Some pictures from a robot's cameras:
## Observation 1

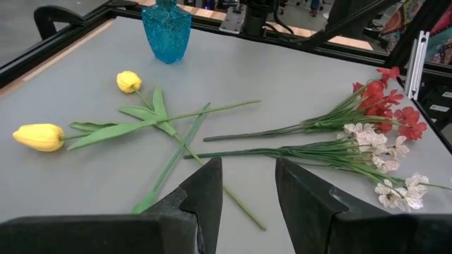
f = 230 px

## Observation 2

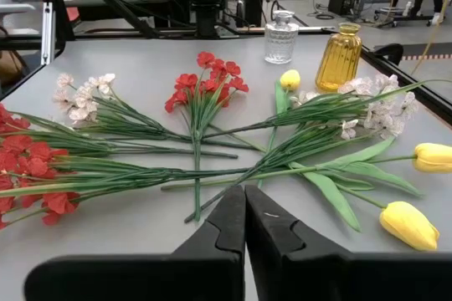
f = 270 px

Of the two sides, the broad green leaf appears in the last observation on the right.
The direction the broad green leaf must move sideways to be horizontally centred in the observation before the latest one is right.
